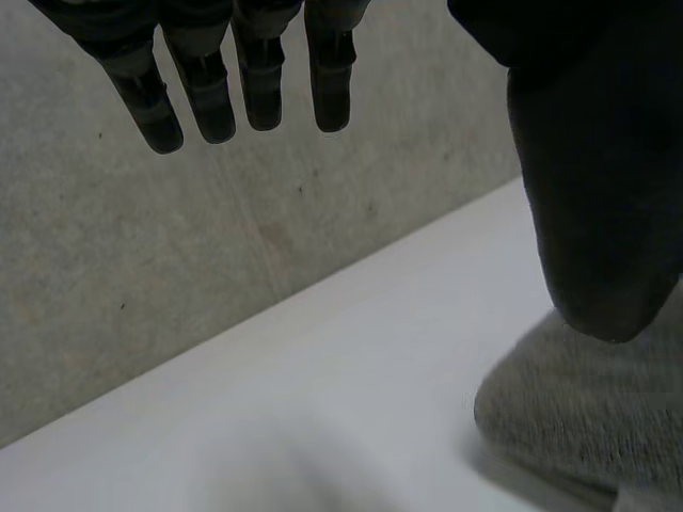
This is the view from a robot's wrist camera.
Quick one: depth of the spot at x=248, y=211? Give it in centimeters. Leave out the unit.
64.2
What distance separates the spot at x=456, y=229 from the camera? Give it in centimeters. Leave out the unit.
73.8
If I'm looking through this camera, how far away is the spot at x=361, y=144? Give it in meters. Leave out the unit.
0.723
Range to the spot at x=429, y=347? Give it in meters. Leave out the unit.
0.423
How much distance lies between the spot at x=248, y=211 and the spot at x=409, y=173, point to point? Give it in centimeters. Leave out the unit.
31.1
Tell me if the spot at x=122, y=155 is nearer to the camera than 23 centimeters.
nope
